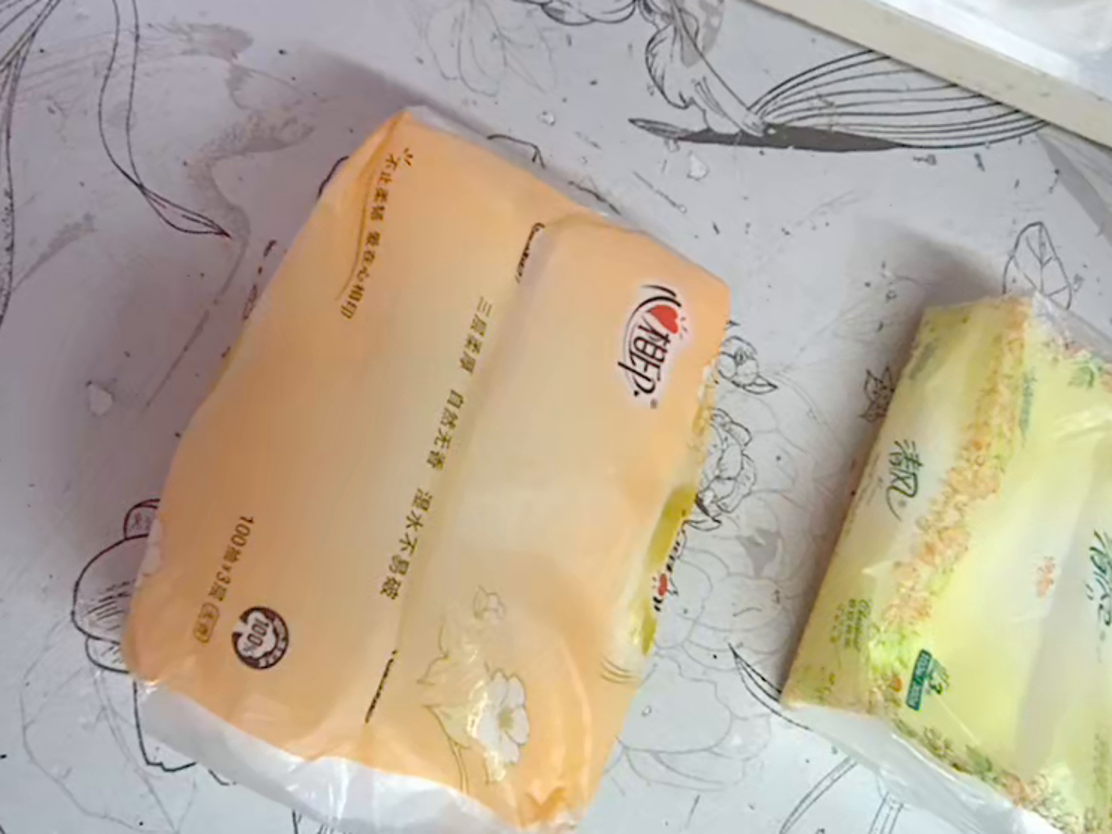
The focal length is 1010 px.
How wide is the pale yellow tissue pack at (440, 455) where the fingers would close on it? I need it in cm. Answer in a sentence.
From the image, the width of the pale yellow tissue pack at (440, 455) is estimated at 10.4 cm.
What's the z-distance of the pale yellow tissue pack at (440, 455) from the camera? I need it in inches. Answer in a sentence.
The z-distance from the camera to the pale yellow tissue pack at (440, 455) is 8.1 in.
